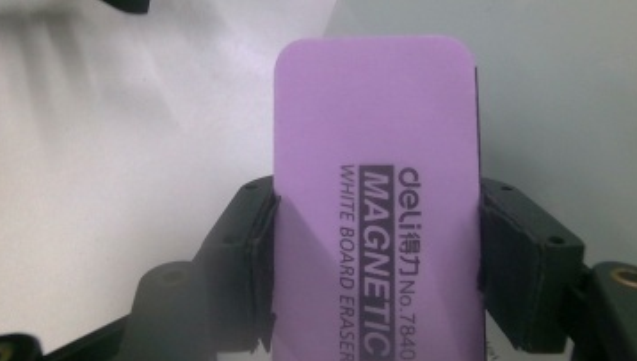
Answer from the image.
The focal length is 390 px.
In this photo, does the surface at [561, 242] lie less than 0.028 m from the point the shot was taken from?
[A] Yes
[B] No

[B] No

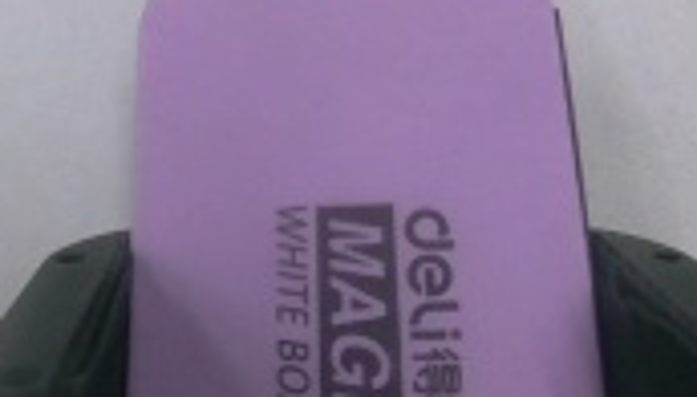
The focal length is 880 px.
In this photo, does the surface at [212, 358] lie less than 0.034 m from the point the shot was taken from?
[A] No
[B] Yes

[A] No

